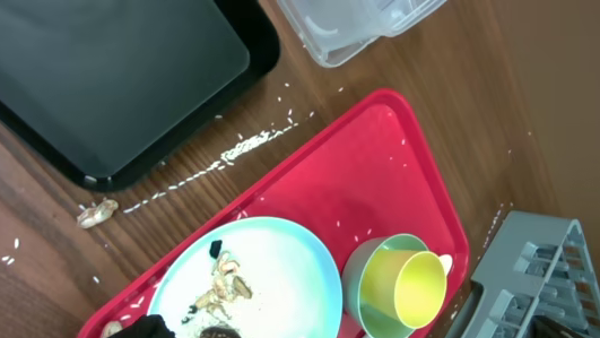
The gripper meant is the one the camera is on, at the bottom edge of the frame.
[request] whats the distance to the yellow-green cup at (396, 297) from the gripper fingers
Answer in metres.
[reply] 0.246 m
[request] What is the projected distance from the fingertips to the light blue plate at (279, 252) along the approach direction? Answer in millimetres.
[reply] 218 mm
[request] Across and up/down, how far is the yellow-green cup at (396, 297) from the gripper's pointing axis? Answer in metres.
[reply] 0.043 m right, 0.150 m down
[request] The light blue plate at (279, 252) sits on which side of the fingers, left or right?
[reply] left
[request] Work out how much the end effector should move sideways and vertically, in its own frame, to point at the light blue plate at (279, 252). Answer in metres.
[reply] 0.065 m left, 0.120 m down
